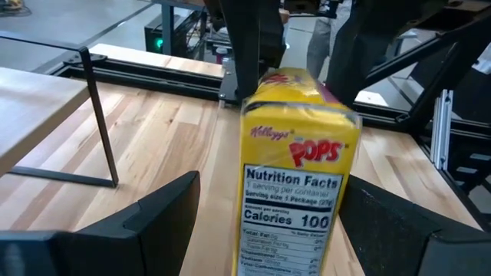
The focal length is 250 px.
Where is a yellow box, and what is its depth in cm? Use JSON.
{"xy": [301, 129], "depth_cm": 8.2}
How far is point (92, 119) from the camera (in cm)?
40.9
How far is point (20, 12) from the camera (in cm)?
293.1
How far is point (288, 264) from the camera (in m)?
0.100
